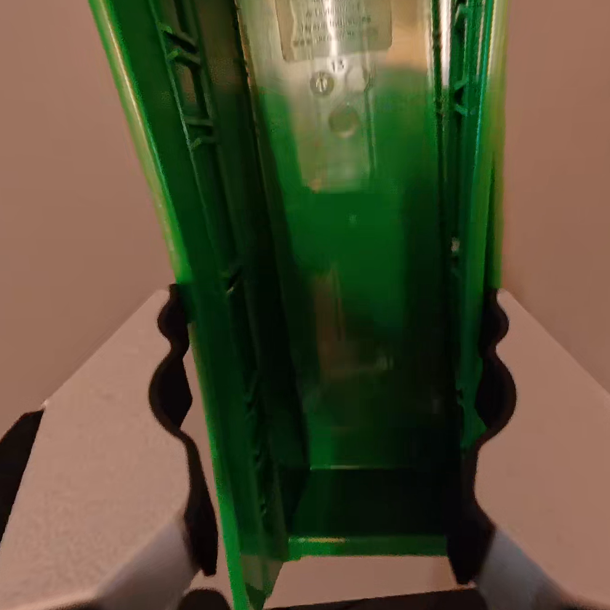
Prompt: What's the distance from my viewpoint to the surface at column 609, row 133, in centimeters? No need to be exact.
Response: 28 centimeters

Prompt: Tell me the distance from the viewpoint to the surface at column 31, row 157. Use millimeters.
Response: 317 millimeters

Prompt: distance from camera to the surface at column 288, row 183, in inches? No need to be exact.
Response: 8 inches

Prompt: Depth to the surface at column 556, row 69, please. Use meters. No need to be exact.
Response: 0.27 meters

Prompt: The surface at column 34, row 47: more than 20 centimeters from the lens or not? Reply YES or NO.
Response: YES

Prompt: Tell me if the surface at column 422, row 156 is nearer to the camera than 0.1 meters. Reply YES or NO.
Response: NO

